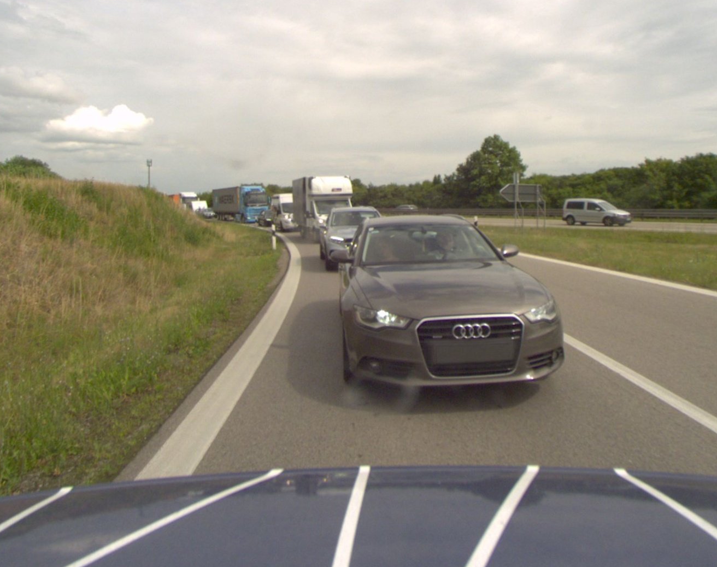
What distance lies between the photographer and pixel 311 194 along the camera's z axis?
2353cm

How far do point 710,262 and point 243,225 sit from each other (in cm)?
3601

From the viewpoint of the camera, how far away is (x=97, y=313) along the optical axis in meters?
9.73

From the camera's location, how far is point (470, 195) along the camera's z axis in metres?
77.1

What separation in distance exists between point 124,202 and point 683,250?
22.4 meters

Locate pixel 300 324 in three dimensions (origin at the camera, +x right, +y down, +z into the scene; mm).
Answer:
(-858, 578, 7579)

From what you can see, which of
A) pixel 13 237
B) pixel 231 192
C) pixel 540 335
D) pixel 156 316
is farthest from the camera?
pixel 231 192

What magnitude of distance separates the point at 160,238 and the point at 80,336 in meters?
11.2

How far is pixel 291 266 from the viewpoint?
591 inches

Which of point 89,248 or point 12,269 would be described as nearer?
point 12,269

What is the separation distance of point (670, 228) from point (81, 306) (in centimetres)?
3087

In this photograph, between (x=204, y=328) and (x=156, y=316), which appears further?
(x=156, y=316)

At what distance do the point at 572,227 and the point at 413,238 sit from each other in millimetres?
29617

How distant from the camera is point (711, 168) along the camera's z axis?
51.0 metres

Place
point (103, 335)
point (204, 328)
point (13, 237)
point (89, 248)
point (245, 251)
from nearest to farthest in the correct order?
1. point (204, 328)
2. point (103, 335)
3. point (13, 237)
4. point (89, 248)
5. point (245, 251)

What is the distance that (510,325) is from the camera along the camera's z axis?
380 centimetres

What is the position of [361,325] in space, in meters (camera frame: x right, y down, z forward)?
(0.02, 0.30, 3.93)

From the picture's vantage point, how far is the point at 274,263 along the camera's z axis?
1570cm

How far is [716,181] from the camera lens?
50.0 meters

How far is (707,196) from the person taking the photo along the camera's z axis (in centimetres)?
4958

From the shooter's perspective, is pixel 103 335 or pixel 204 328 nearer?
pixel 204 328

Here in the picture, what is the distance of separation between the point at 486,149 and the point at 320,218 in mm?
60675

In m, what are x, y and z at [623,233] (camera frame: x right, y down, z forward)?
(13.98, -2.68, 25.88)
